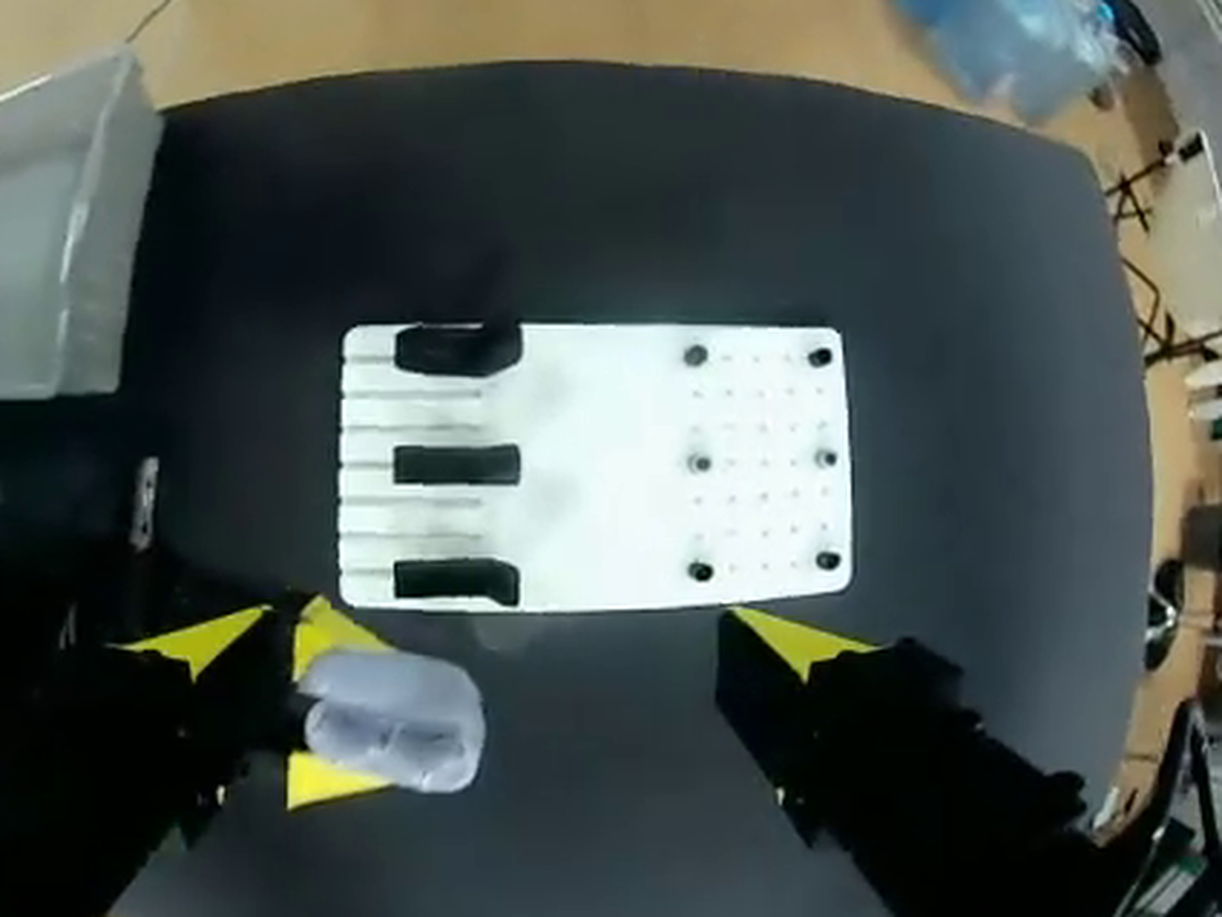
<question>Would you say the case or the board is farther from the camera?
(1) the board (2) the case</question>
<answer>1</answer>
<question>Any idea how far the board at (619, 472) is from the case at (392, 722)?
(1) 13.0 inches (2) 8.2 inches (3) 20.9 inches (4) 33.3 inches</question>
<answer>2</answer>
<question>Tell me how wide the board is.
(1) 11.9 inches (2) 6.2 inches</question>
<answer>2</answer>
